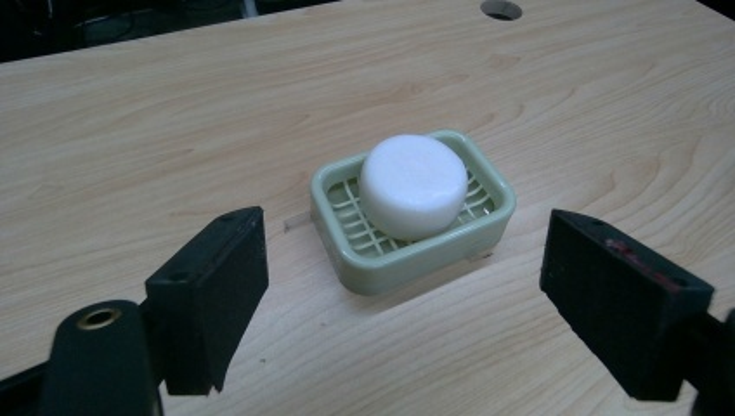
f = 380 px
Which has the larger distance to the camera, the pale green slotted soap dish at (406, 259) or the spot at (519, 99)? Tell me briefly.
=> The farther one is the spot at (519, 99).
Which has the larger distance to the camera, the spot at (706, 189) or the round white soap bar at (415, 184)? Tell me briefly.
=> The farther one is the spot at (706, 189).
Which has the larger distance to the camera, the spot at (574, 18) or the spot at (196, 179)? Tell me briefly.
=> The farther one is the spot at (574, 18).
Which has the larger distance to the camera, the spot at (184, 198) or the spot at (487, 331)? Tell me briefly.
=> The farther one is the spot at (184, 198).
i need the depth for the spot at (534, 316)
(Unit: mm) Tell me briefly.
=> Maybe 231 mm.
